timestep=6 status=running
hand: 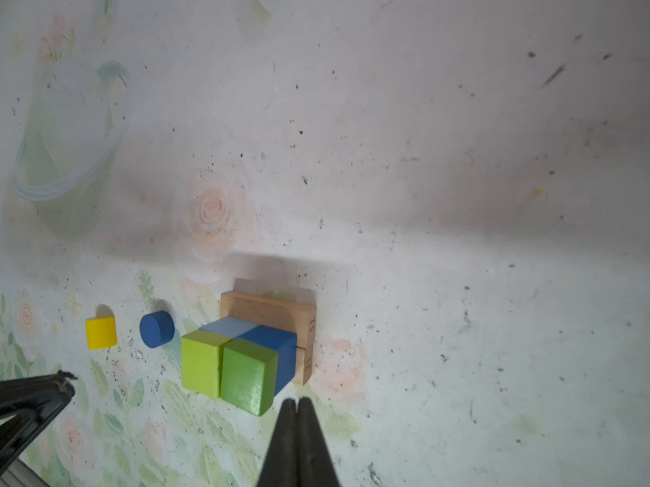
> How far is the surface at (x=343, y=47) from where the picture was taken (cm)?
18.0 centimetres
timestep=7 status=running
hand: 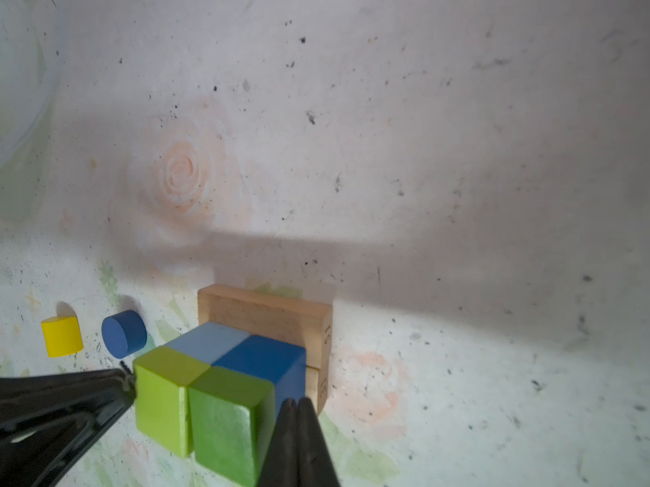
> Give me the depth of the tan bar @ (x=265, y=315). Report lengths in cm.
13.1 centimetres
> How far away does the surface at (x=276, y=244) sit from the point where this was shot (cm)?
14.0 centimetres
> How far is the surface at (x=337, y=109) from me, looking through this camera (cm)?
12.2 centimetres
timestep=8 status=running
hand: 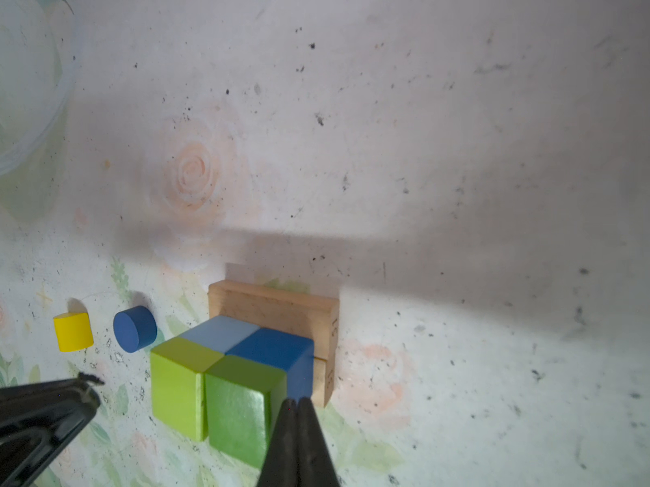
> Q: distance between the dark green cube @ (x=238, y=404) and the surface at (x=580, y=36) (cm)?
16.2 centimetres
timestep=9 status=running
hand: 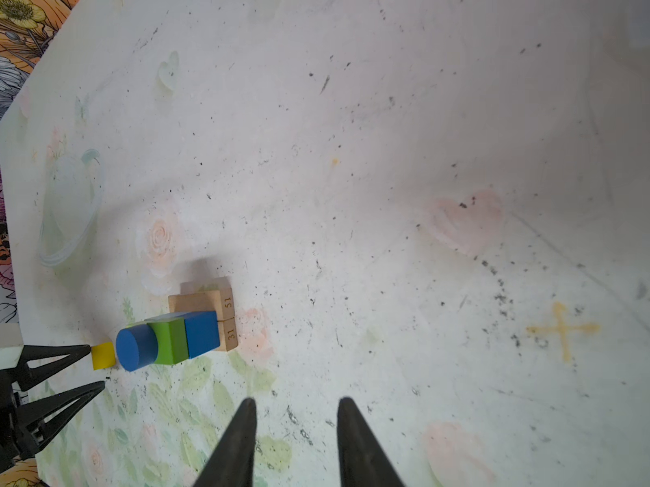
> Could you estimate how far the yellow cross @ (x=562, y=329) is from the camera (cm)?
14.4 centimetres
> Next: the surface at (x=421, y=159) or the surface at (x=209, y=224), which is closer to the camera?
the surface at (x=421, y=159)
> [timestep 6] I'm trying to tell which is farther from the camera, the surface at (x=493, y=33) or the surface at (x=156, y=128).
the surface at (x=156, y=128)
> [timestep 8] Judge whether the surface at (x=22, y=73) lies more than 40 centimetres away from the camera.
no
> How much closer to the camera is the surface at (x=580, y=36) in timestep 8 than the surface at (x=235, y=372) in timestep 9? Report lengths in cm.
13.5 centimetres
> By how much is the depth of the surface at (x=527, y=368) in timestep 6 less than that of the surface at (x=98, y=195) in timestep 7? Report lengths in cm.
3.6 centimetres
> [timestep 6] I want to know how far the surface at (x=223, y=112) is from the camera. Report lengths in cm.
21.4 centimetres
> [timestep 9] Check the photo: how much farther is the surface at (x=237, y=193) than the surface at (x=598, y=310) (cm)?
9.3 centimetres
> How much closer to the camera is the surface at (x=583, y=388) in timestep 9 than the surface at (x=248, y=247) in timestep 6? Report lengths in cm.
6.9 centimetres
